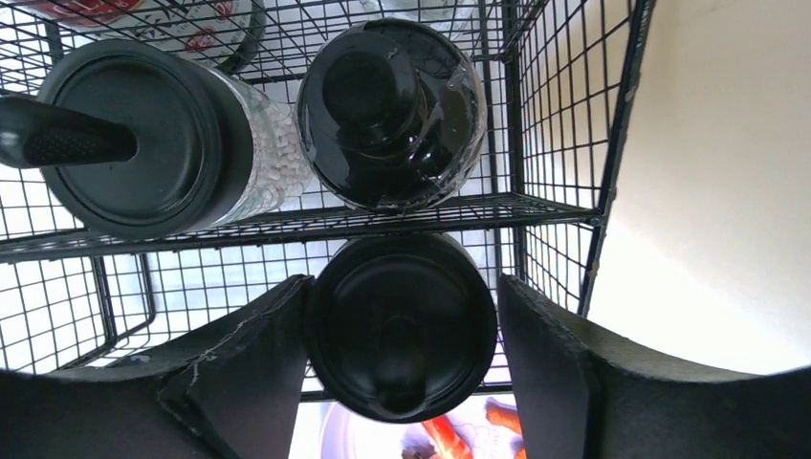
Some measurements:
gripper advance to level with the basket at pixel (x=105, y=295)	2.1 inches
the basket side relative to gripper (left/right)	left
